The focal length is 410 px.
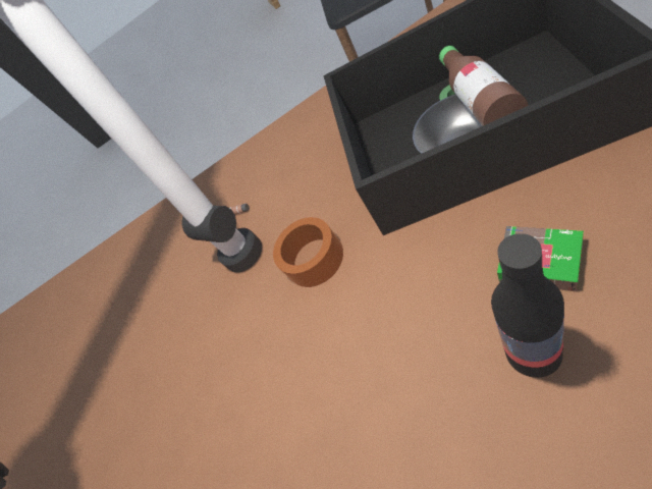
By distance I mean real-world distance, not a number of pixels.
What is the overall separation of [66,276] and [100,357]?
0.311m

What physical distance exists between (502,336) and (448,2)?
812mm

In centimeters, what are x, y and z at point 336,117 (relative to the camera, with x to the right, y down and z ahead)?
(1.7, -20.5, 67.1)

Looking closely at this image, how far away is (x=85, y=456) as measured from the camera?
680mm

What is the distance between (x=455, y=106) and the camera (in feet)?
2.282

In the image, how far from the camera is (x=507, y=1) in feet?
2.261

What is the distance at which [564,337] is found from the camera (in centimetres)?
47.3

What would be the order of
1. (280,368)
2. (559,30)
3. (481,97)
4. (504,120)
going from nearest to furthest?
(504,120), (481,97), (280,368), (559,30)

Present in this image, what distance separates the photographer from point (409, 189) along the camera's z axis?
585mm

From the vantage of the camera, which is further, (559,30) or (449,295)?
(559,30)

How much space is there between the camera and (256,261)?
29.20 inches

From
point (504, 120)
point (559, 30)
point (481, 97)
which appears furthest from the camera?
point (559, 30)

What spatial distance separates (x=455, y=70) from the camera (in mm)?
635

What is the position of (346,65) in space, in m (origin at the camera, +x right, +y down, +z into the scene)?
(0.037, -0.318, 0.738)

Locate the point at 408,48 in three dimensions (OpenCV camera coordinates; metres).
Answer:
(0.144, -0.343, 0.726)

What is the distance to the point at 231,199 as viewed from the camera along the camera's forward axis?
0.877m

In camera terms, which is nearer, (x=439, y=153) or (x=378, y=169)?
(x=439, y=153)

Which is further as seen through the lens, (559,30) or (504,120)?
(559,30)

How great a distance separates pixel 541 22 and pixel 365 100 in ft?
1.082

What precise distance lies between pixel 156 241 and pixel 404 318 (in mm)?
601

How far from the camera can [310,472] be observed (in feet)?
1.689

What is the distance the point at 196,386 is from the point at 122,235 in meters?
0.492

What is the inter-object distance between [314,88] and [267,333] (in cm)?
176.1
